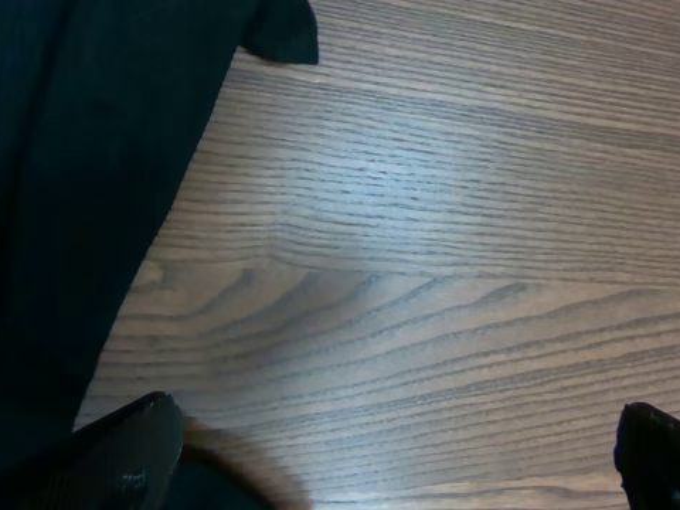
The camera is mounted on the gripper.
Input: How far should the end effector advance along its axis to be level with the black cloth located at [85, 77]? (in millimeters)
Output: about 123 millimeters
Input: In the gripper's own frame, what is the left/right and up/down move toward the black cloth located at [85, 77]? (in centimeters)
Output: 12.5 centimeters left and 5.7 centimeters up
